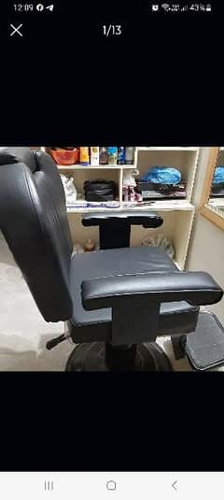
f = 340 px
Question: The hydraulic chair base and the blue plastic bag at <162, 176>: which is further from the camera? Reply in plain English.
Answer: Between the hydraulic chair base and the blue plastic bag at <162, 176>, the greater distance from the camera belongs to the blue plastic bag.

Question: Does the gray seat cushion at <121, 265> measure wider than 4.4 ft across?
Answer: no

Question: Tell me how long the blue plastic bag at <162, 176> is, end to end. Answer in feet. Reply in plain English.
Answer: Lengthwise, the blue plastic bag at <162, 176> comes in at around 0.9 ft.

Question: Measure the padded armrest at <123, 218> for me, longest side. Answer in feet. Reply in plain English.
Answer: The estimated length of the padded armrest at <123, 218> is 1.3 ft.

